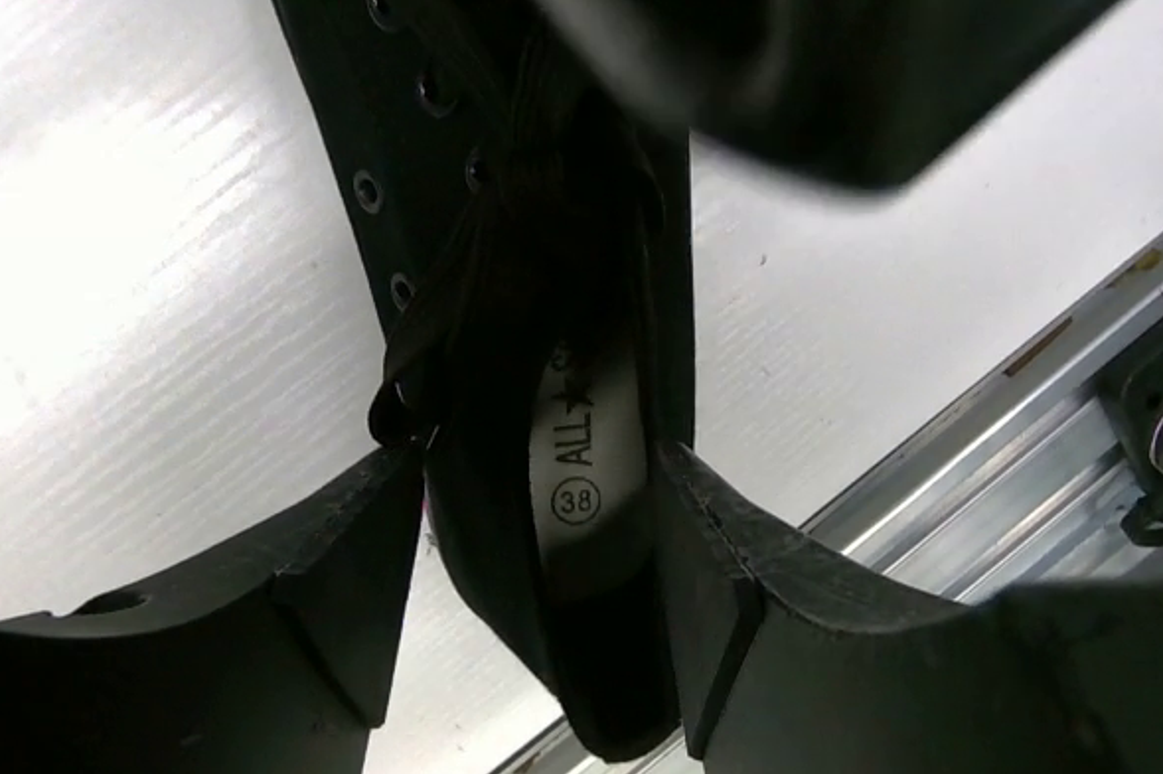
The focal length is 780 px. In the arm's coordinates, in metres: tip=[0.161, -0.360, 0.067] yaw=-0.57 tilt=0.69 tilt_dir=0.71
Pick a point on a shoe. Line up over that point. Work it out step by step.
Shoe: pixel (520, 257)
Going straight down, the gripper lands at: (534, 450)
Offset right in the picture ≈ -0.003 m
Offset up in the picture ≈ 0.037 m
Picture right, in the arm's axes = (cos(yaw), sin(yaw)) = (cos(-0.57), sin(-0.57)) = (0.842, -0.540)
Picture up, in the arm's axes = (-sin(yaw), cos(yaw)) = (0.540, 0.842)
Move = offset right × picture right + offset up × picture up = -0.003 × (0.842, -0.540) + 0.037 × (0.540, 0.842) = (0.017, 0.033) m
Target = tip + move = (0.161, -0.360) + (0.017, 0.033) = (0.178, -0.327) m
Distance to move = √(0.017² + 0.033²) = 0.037 m
Already lined up (within 0.02 m)? 0.037 ≥ 0.02, so no
